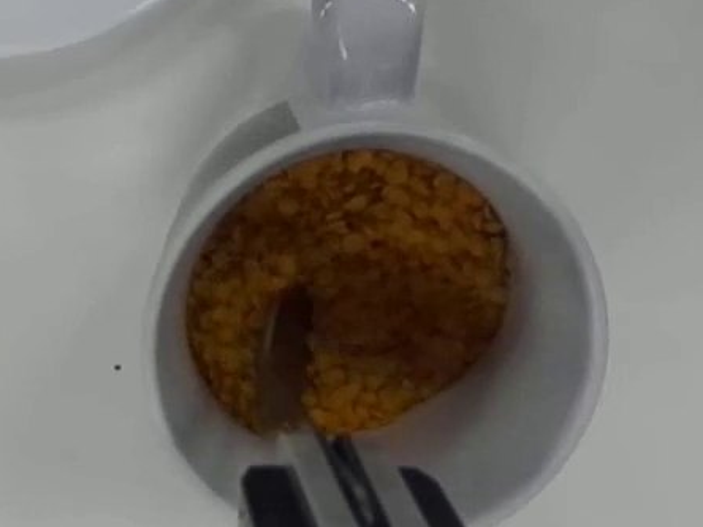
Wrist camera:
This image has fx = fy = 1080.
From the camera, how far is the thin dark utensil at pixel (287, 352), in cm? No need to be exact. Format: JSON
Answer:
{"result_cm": 24}
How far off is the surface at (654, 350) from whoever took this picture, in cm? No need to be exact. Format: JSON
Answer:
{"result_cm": 33}
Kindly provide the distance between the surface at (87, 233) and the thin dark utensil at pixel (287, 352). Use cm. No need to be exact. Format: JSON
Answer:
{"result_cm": 9}
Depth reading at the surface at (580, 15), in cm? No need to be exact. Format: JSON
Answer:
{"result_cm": 31}
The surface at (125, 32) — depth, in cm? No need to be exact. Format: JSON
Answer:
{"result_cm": 29}
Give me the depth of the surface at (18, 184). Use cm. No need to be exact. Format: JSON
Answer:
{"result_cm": 30}
